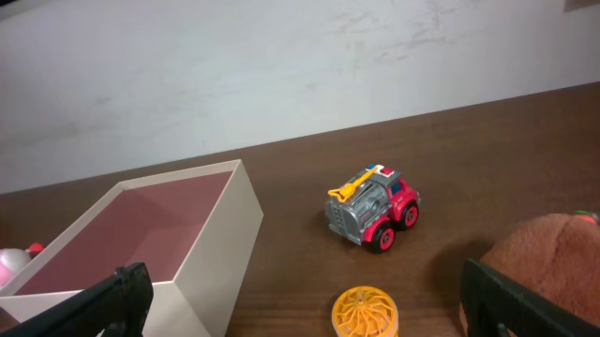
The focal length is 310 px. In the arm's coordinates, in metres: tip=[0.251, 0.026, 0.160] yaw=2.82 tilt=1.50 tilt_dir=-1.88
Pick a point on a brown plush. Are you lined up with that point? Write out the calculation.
Brown plush: pixel (547, 256)
Going straight down, the gripper lands: below the image
Error right in the image ≈ 0.133 m
Error up in the image ≈ 0.071 m
Image right, in the arm's axes = (cos(yaw), sin(yaw)) = (cos(2.82), sin(2.82)) = (-0.949, 0.316)
Image up, in the arm's axes = (-sin(yaw), cos(yaw)) = (-0.316, -0.949)
Move = error right × image right + error up × image up = 0.133 × (-0.949, 0.316) + 0.071 × (-0.316, -0.949) = (-0.149, -0.025) m
New position = tip + move = (0.251, 0.026) + (-0.149, -0.025) = (0.102, 0.001) m
Distance to move = √((-0.149)² + (-0.025)²) = 0.151 m
Lined up (within 0.02 m)? 0.151 ≥ 0.02, so no
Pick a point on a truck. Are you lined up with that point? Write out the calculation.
Truck: pixel (371, 207)
Going straight down, the gripper lands: below the image
Error right in the image ≈ 0.044 m
Error up in the image ≈ 0.174 m
Image right, in the arm's axes = (cos(yaw), sin(yaw)) = (cos(2.82), sin(2.82)) = (-0.949, 0.316)
Image up, in the arm's axes = (-sin(yaw), cos(yaw)) = (-0.316, -0.949)
Move = error right × image right + error up × image up = 0.044 × (-0.949, 0.316) + 0.174 × (-0.316, -0.949) = (-0.097, -0.151) m
New position = tip + move = (0.251, 0.026) + (-0.097, -0.151) = (0.154, -0.125) m
Distance to move = √((-0.097)² + (-0.151)²) = 0.179 m
Lined up (within 0.02 m)? 0.179 ≥ 0.02, so no
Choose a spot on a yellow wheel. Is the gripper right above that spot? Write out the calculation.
Yellow wheel: pixel (366, 312)
Going straight down, the gripper lands: below the image
Error right in the image ≈ 0.017 m
Error up in the image ≈ 0.087 m
Image right, in the arm's axes = (cos(yaw), sin(yaw)) = (cos(2.82), sin(2.82)) = (-0.949, 0.316)
Image up, in the arm's axes = (-sin(yaw), cos(yaw)) = (-0.316, -0.949)
Move = error right × image right + error up × image up = 0.017 × (-0.949, 0.316) + 0.087 × (-0.316, -0.949) = (-0.044, -0.077) m
New position = tip + move = (0.251, 0.026) + (-0.044, -0.077) = (0.207, -0.051) m
Distance to move = √((-0.044)² + (-0.077)²) = 0.089 m
Lined up (within 0.02 m)? 0.089 ≥ 0.02, so no
